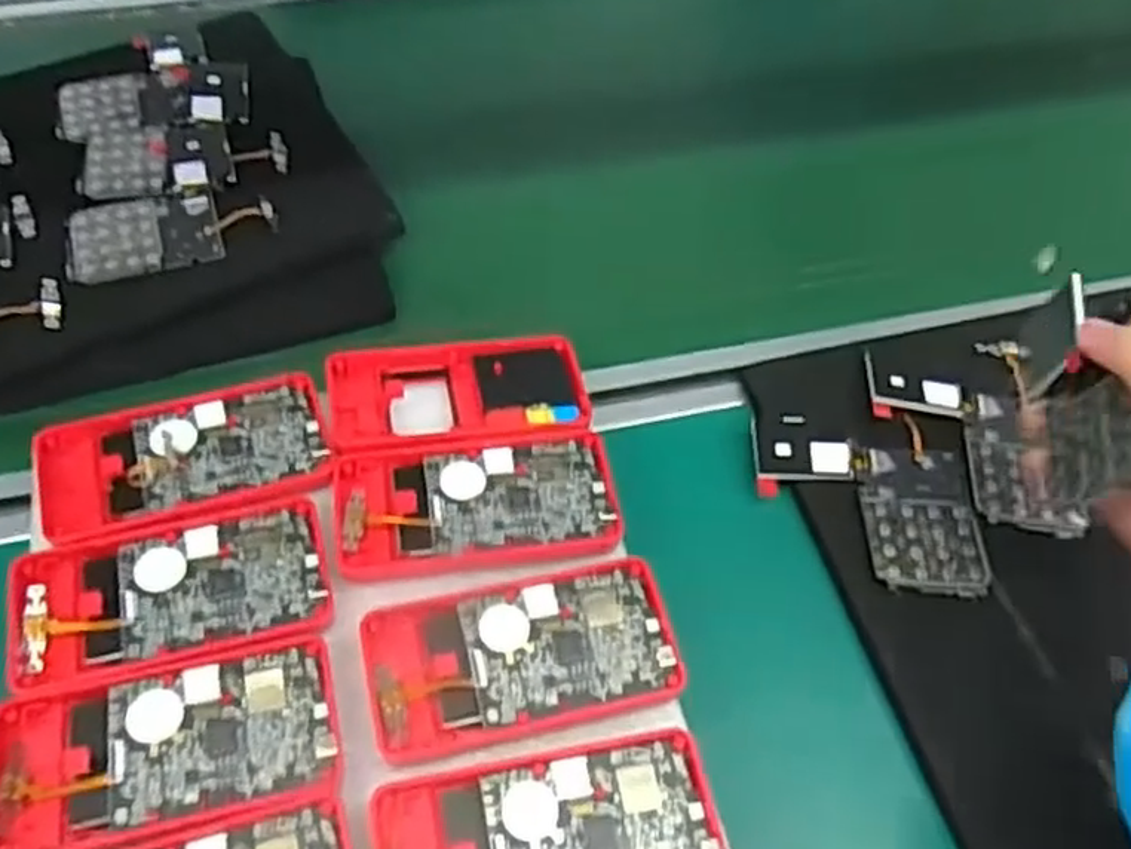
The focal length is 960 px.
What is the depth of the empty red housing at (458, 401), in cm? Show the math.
Edges: (327, 404), (584, 378)
Real size ≈ 12.5 cm
Apparent size = √((584 - 327)² + (404 - 378)²) = 258 px
Depth = focal length × real size / apparent size = 960 × 12.5 / 258 = 46.5 cm
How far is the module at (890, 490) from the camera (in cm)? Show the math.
Edges: (810, 438), (978, 598)
Real size ≈ 11.2 cm
Apparent size = √((978 - 810)² + (598 - 438)²) = 232 px
Depth = focal length × real size / apparent size = 960 × 11.2 / 232 = 46.3 cm
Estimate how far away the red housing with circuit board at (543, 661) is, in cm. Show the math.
Edges: (367, 697), (675, 632)
Real size ≈ 12.5 cm
Apparent size = √((675 - 367)² + (697 - 632)²) = 315 px
Depth = focal length × real size / apparent size = 960 × 12.5 / 315 = 38.1 cm
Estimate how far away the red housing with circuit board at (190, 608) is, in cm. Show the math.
Edges: (6, 624), (325, 556)
Real size ≈ 13.3 cm
Apparent size = √((325 - 6)² + (624 - 556)²) = 326 px
Depth = focal length × real size / apparent size = 960 × 13.3 / 326 = 39.2 cm
